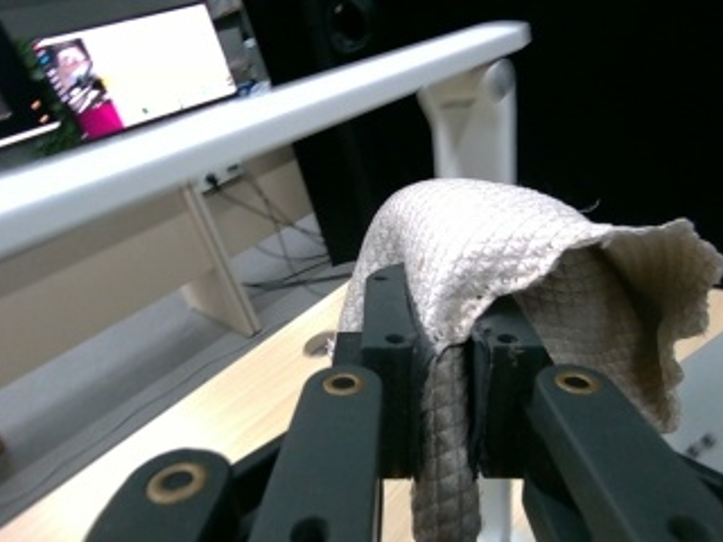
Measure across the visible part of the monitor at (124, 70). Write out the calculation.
Real size ≈ 59.1 cm
Opposite edges: (58, 92), (217, 41)
Size in pixels = √((217 − 58)² + (92 − 41)²) = 167 px
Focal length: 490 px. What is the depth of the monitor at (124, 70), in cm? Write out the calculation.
Distance = focal length × real size / size in pixels = 490 × 59.1 / 167 = 173.4 cm
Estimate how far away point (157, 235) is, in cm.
161.9
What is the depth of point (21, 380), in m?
2.123
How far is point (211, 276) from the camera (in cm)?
190.1
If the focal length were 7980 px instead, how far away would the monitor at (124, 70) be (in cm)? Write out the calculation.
Distance = focal length × real size / size in pixels = 7980 × 59.1 / 167 = 2824.1 cm
